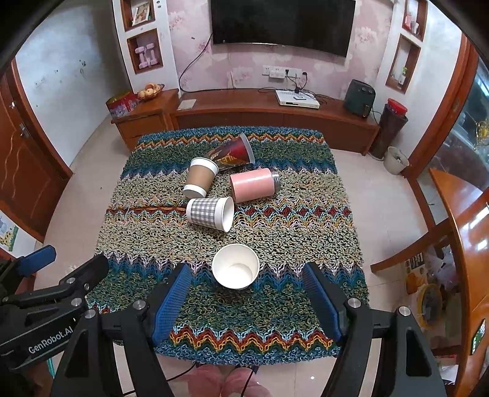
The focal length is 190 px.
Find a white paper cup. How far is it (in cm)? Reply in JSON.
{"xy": [235, 264], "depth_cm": 30.3}
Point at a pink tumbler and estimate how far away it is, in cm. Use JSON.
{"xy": [257, 183], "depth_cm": 39.8}
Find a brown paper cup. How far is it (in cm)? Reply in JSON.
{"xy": [202, 170], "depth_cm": 40.9}
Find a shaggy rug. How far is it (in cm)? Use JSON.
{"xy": [265, 323], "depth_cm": 31.0}
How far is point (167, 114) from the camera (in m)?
1.164
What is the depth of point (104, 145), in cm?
163.1
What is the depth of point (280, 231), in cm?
40.2
